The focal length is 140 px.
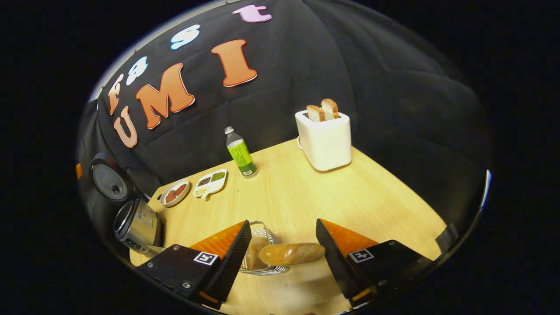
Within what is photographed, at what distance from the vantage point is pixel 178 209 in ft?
1.423

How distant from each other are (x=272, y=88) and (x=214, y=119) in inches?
12.93

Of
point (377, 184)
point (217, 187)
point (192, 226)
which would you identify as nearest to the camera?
point (377, 184)

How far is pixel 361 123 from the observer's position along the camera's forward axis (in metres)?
0.702

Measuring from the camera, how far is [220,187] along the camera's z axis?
1.571ft

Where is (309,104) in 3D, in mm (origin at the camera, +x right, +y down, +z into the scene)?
(143, -324, 648)

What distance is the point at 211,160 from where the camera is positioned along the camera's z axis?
70.9 cm

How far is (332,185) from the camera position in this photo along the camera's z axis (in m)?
0.346

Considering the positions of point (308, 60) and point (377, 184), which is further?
point (308, 60)

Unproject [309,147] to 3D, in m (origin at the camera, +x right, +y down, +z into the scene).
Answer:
(0.082, -0.044, 0.392)

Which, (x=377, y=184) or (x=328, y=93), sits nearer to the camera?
(x=377, y=184)

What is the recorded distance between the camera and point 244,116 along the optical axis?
62.6 cm

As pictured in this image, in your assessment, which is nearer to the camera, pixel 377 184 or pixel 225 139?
pixel 377 184

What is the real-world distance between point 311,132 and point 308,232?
0.861 feet

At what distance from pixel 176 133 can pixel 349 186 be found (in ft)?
2.664

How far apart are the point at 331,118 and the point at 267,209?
1.051ft

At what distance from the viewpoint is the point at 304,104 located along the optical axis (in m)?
0.645

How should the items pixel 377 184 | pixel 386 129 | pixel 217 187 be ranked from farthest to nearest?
pixel 386 129
pixel 217 187
pixel 377 184

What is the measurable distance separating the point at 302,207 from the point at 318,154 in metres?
0.161

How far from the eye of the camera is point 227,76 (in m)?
0.505

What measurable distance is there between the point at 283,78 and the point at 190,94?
461 mm

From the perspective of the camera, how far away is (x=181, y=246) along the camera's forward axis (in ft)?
0.214

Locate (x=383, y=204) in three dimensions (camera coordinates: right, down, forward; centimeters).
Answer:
(22.7, 11.0, 23.5)
